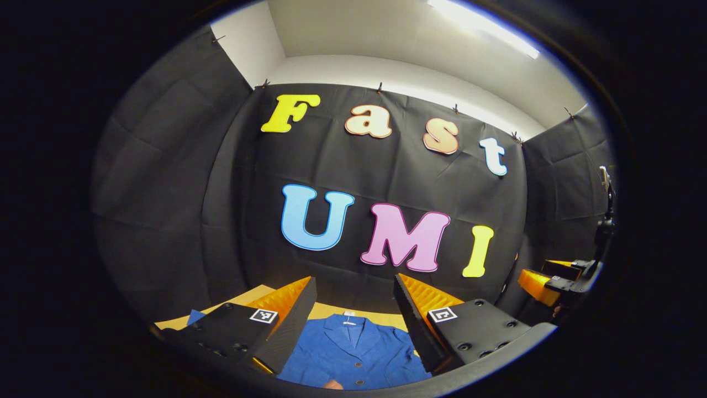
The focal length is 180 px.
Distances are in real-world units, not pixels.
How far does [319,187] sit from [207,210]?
65.9 cm

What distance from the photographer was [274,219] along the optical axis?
796 millimetres

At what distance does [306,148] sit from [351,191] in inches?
12.99

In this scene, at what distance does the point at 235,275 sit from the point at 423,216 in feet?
3.61

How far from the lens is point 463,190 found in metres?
0.75

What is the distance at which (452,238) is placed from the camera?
28.84 inches

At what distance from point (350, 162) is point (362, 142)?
0.13 metres

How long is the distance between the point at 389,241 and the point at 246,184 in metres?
0.79

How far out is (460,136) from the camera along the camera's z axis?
782mm

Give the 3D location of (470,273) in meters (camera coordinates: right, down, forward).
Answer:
(0.602, 0.403, 0.698)

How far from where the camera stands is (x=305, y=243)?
0.78 metres

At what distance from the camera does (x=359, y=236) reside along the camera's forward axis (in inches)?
30.88

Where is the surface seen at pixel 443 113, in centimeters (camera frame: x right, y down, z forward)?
(52.3, -60.2, 80.2)

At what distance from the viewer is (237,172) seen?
0.81m

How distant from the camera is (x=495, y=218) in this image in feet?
2.33

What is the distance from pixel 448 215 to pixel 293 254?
30.36 inches

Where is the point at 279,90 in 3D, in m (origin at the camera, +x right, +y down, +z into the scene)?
(-0.477, -0.834, 0.841)

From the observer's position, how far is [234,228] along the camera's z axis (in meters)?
0.81
